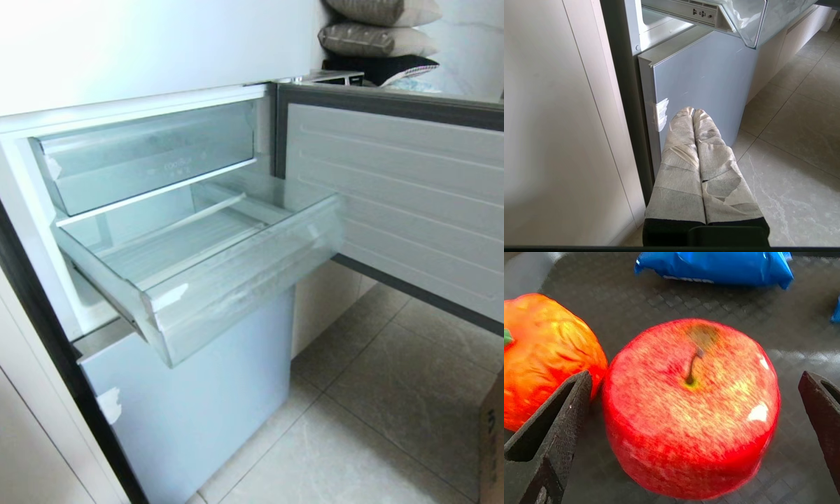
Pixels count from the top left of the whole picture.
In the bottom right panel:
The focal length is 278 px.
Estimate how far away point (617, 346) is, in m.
0.215
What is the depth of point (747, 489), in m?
0.154
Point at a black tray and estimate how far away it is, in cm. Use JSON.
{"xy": [784, 339], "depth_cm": 20.3}
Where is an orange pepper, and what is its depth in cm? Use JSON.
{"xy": [523, 360], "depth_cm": 14.0}
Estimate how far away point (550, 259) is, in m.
0.274
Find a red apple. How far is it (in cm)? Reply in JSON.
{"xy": [690, 408], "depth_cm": 10.1}
